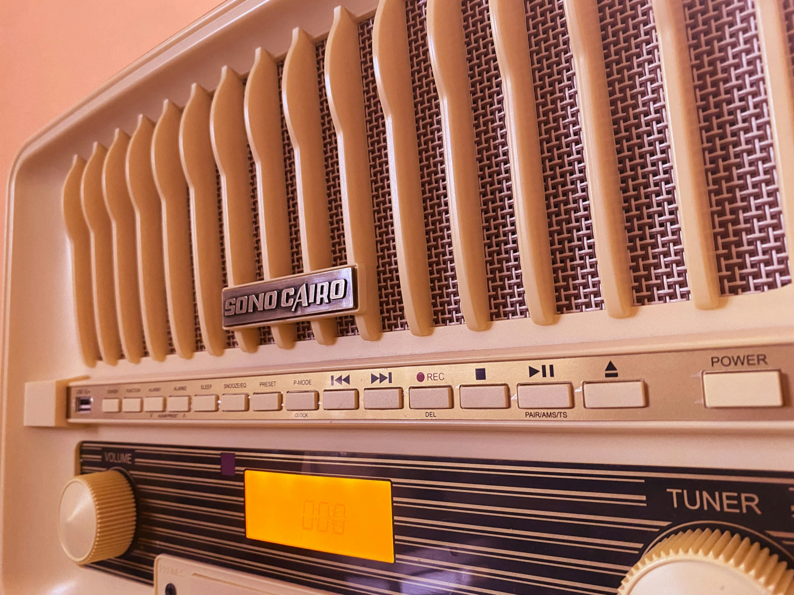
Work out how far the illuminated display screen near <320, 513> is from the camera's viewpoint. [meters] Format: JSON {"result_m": 0.318}
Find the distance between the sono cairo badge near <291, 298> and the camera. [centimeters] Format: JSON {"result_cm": 31.7}
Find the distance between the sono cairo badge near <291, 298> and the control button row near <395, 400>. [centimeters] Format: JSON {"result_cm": 6.2}
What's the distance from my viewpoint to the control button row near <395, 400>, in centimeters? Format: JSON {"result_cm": 28.5}
